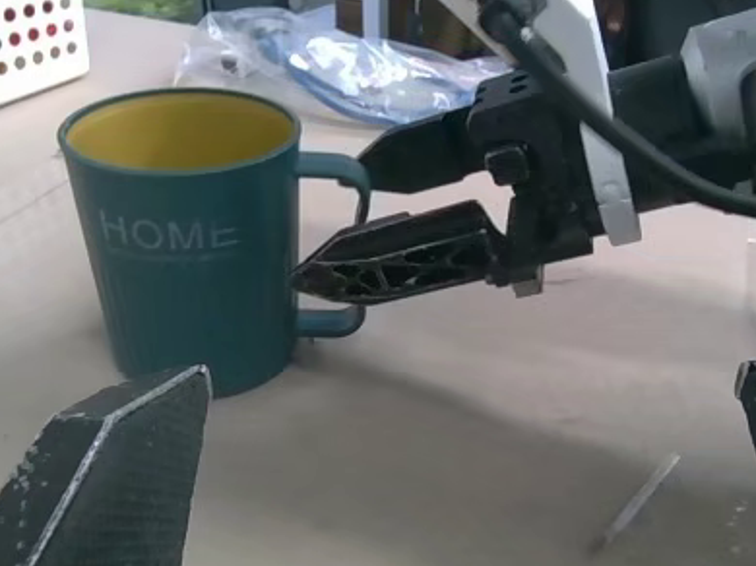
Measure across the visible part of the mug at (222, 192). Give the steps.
True size ~ 11.3 cm
Edge pixels: (196, 90), (269, 378)
Size in pixels = sqrt((269 - 196)**2 + (378 - 90)**2) = 297 px
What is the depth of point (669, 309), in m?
0.342
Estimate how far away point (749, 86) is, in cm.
21.5
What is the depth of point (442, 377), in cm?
29.4
